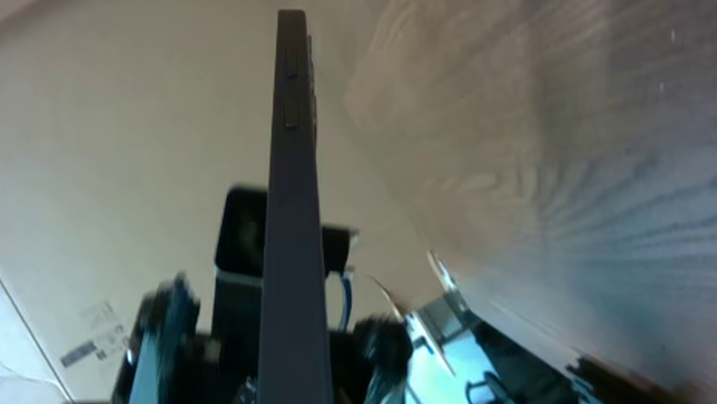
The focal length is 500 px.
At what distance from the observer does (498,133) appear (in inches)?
14.31

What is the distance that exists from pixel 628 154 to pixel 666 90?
48 mm

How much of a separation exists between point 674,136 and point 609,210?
0.263 ft

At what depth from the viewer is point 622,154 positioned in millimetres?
256

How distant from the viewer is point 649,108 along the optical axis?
0.729ft

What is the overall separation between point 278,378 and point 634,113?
0.717 feet

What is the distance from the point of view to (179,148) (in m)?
0.853

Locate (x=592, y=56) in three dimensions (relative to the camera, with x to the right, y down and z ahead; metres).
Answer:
(0.103, -0.064, 0.235)

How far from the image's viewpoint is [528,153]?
34.0cm

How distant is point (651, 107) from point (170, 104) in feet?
2.584

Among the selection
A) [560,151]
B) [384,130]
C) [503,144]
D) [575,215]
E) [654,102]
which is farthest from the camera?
[384,130]

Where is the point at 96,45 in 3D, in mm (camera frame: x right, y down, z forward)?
(-459, -274, 842)

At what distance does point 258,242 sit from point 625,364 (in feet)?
1.033

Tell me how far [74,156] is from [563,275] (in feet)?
2.616

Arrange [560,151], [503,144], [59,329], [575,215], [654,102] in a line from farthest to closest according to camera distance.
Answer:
[59,329] → [503,144] → [575,215] → [560,151] → [654,102]

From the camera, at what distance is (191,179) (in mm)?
854

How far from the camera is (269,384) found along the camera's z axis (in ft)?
0.223

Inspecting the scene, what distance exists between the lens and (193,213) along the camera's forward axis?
85.3 cm

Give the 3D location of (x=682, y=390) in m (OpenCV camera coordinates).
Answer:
(0.204, 0.120, 0.331)

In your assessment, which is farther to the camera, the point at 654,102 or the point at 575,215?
the point at 575,215

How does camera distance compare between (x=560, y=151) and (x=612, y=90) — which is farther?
(x=560, y=151)

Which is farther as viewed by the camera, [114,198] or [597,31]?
[114,198]

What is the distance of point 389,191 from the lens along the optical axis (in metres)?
0.863
